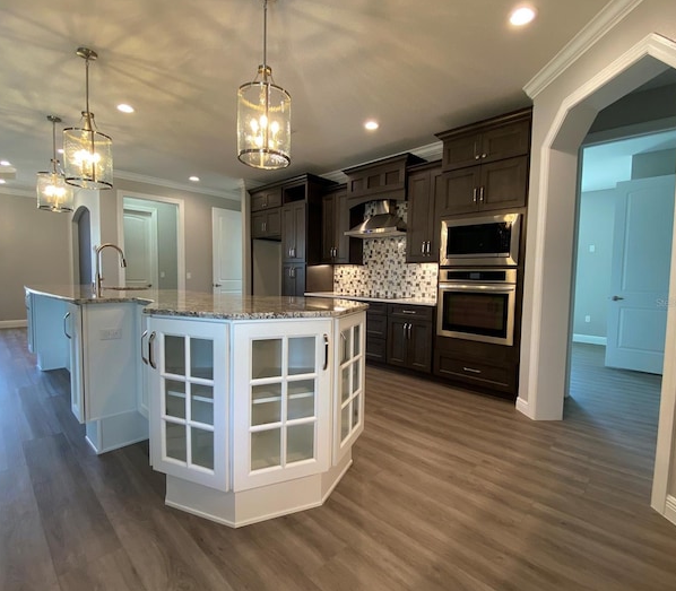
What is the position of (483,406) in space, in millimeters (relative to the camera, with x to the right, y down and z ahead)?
(1319, 1009, 3032)

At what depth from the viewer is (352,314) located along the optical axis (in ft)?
5.94

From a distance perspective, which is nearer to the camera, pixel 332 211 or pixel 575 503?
pixel 575 503

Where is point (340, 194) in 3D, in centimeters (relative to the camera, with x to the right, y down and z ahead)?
(4, -144, 489)

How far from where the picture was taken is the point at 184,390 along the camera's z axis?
62.2 inches

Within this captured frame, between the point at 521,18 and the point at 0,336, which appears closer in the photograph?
the point at 521,18

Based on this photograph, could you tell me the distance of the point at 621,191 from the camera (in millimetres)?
4329

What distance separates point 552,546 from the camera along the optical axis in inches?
56.0

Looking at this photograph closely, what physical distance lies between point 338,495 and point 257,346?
933 mm

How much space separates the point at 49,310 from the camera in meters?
3.81

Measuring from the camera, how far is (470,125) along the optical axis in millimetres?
3249

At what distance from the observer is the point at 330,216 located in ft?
16.6

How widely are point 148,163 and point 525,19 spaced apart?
16.4ft

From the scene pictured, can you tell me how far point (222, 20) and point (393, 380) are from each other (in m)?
3.43

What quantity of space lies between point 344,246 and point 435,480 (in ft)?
11.3

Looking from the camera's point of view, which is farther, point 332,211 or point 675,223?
point 332,211

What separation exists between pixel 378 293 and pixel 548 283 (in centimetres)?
245

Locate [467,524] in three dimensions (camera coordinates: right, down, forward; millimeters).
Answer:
(603, 1071, 1545)

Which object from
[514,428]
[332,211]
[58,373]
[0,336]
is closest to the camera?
[514,428]

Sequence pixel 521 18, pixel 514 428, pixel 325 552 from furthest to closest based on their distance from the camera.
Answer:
pixel 514 428
pixel 521 18
pixel 325 552

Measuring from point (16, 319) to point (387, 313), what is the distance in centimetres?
761

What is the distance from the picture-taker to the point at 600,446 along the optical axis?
2311 mm

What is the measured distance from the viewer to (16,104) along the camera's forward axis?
10.8 ft
